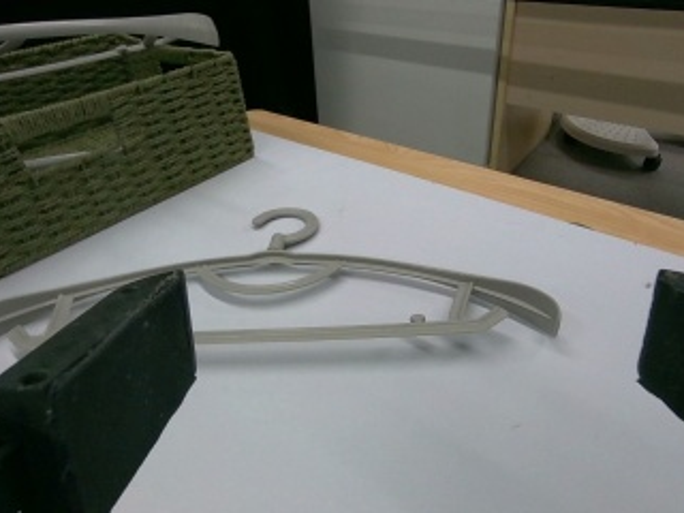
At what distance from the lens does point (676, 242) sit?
1.313ft

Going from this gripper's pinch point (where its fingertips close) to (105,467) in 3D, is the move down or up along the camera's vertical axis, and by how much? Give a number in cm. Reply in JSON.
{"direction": "down", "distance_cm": 2.2}

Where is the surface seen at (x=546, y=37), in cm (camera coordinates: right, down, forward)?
(57.8, -62.0, 126.9)

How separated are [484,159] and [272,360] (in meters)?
1.407

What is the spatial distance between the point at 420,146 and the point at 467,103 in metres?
0.240

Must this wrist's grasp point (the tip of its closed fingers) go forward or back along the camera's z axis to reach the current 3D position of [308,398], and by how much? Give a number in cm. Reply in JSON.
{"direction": "forward", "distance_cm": 17.5}

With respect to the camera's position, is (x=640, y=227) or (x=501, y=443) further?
(x=640, y=227)

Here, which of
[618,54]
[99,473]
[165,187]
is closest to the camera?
[99,473]

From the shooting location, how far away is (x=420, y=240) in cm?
40.7

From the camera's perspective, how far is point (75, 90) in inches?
25.05

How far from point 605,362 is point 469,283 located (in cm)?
10.2

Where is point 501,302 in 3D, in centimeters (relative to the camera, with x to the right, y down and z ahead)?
(11.2, 3.2, 31.9)

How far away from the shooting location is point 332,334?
32.1cm

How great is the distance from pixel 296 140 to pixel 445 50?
1016 mm

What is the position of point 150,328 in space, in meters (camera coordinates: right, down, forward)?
(-0.030, 0.011, 0.076)

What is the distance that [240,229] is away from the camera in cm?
44.5

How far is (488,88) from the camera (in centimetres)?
142.3

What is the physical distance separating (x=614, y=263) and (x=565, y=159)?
157.0cm

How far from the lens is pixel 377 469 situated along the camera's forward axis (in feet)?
0.806

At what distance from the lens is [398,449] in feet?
0.831

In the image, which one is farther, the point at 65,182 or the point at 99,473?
the point at 65,182

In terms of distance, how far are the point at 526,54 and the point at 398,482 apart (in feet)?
4.582

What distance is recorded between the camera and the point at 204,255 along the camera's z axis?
0.418m

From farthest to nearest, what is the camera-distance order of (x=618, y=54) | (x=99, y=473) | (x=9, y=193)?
(x=618, y=54) > (x=9, y=193) > (x=99, y=473)

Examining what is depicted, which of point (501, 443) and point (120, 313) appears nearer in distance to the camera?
point (120, 313)

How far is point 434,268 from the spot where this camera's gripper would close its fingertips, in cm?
25.0

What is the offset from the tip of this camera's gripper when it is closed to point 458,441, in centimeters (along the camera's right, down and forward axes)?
(4.8, 9.6, 14.2)
